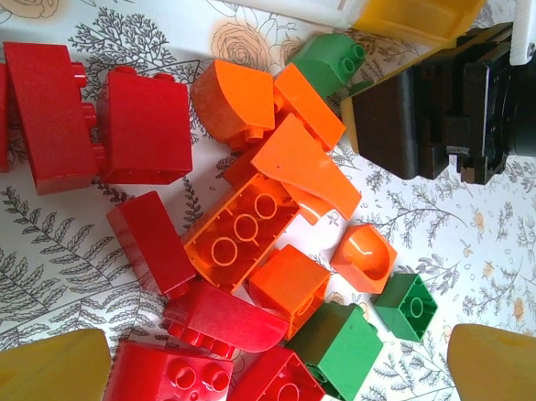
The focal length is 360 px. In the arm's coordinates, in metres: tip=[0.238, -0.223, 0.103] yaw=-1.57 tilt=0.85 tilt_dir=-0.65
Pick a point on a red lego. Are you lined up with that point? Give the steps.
Red lego: at (141, 222)
Spot straight below the gripper: (193, 322)
Error right in the image ≈ -0.022 m
Error up in the image ≈ 0.039 m
Image right, in the arm's axes = (cos(yaw), sin(yaw)) = (cos(-1.57), sin(-1.57)) = (0.001, -1.000)
Image up, in the arm's axes = (-sin(yaw), cos(yaw)) = (1.000, 0.001)
Move = error right × image right + error up × image up = -0.022 × (0.001, -1.000) + 0.039 × (1.000, 0.001) = (0.039, 0.022) m
Goal = tip + move = (0.238, -0.223) + (0.039, 0.022) = (0.277, -0.201) m
Distance to move = √(0.039² + 0.022²) = 0.045 m
Lined up (within 0.02 m)? 0.045 ≥ 0.02, so no
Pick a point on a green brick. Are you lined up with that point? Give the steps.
Green brick: at (338, 346)
Spot straight below the gripper: (193, 322)
Error right in the image ≈ 0.078 m
Error up in the image ≈ -0.017 m
Image right, in the arm's axes = (cos(yaw), sin(yaw)) = (cos(-1.57), sin(-1.57)) = (0.001, -1.000)
Image up, in the arm's axes = (-sin(yaw), cos(yaw)) = (1.000, 0.001)
Move = error right × image right + error up × image up = 0.078 × (0.001, -1.000) + (-0.017) × (1.000, 0.001) = (-0.017, -0.078) m
Goal = tip + move = (0.238, -0.223) + (-0.017, -0.078) = (0.221, -0.301) m
Distance to move = √((-0.017)² + (-0.078)²) = 0.080 m
Lined up (within 0.02 m)? 0.080 ≥ 0.02, so no
